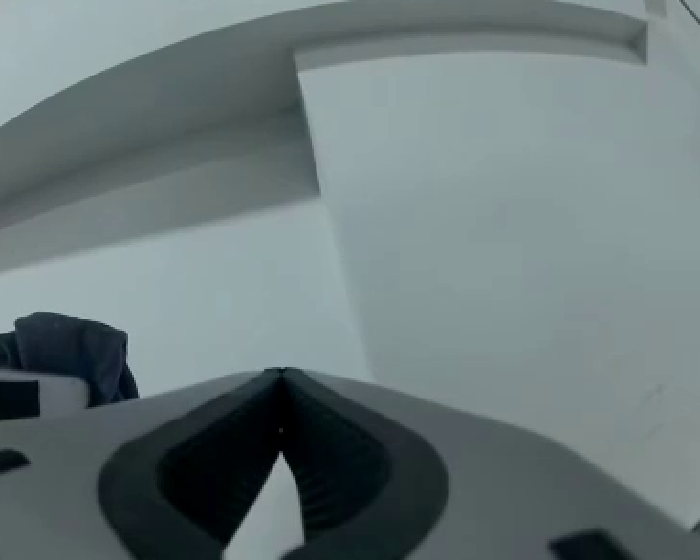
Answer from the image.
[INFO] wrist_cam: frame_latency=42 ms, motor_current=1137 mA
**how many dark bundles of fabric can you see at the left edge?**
Just one

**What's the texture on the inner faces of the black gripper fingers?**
Ridged, with fine ribs

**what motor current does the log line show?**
1137 mA

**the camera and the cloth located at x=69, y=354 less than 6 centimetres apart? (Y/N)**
N

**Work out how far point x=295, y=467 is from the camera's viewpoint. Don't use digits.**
eleven centimetres

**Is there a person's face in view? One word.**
No

